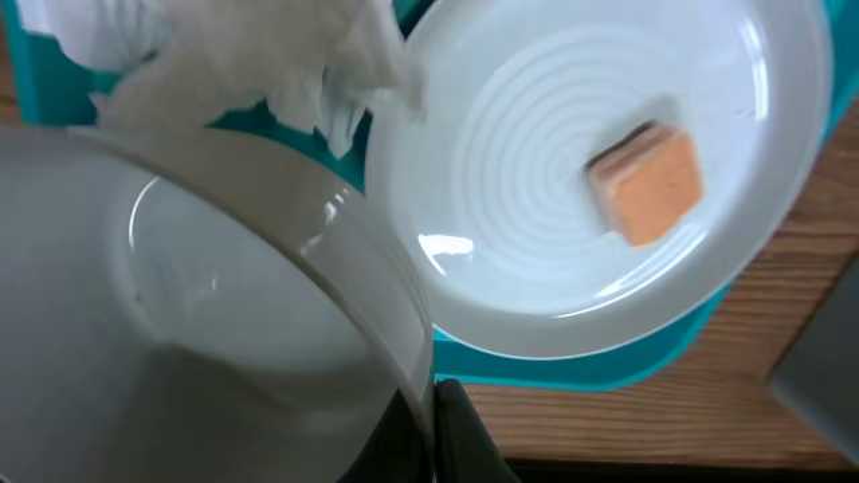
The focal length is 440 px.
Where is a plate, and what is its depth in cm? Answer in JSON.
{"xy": [553, 73], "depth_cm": 16.8}
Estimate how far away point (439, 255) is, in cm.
19.9
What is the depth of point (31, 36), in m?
0.134
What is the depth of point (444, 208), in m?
0.189
